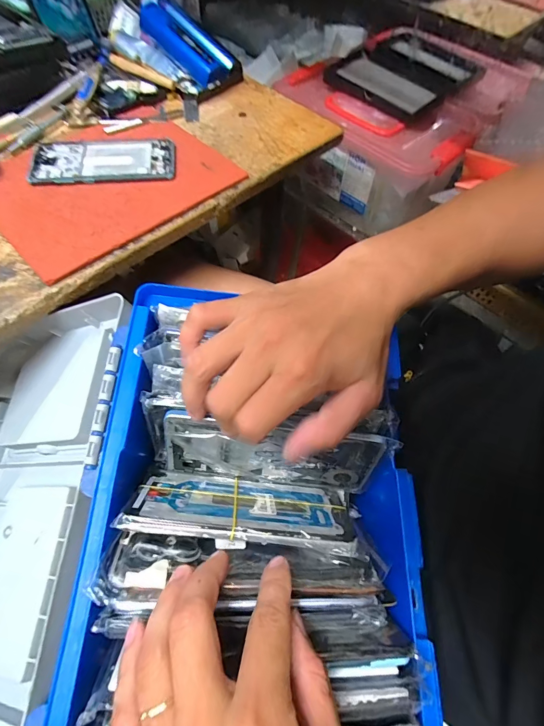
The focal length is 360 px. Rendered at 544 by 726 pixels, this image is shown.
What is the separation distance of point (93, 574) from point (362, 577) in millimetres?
164

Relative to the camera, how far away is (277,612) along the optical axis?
0.186 metres

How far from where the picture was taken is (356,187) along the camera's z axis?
59.7 centimetres

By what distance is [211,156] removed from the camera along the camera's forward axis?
43.5 centimetres

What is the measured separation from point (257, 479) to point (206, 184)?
325 mm

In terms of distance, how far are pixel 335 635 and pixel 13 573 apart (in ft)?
0.820

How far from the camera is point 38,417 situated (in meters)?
0.354

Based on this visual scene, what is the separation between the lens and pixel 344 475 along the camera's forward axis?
0.308 metres

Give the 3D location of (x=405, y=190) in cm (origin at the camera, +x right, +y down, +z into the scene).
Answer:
(20.2, -26.0, 54.9)

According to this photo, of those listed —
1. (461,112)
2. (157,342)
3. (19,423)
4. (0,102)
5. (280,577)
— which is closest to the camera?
(280,577)

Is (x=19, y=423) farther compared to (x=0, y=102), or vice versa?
(x=0, y=102)

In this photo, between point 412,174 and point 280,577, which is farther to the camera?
point 412,174

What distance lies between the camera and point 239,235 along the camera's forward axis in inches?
39.73

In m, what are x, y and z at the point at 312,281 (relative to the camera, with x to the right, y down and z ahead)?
(0.026, -0.052, 0.235)

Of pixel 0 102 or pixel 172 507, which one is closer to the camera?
pixel 172 507

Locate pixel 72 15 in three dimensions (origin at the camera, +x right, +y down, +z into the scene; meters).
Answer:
(-0.257, -0.448, 0.468)

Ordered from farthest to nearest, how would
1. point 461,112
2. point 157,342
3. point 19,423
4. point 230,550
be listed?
point 461,112
point 19,423
point 157,342
point 230,550

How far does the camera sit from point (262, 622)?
0.592 feet

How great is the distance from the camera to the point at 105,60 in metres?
0.485

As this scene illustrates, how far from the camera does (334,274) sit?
23.8 centimetres

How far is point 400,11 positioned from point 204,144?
22.46 inches

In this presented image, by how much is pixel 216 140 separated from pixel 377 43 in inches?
16.84
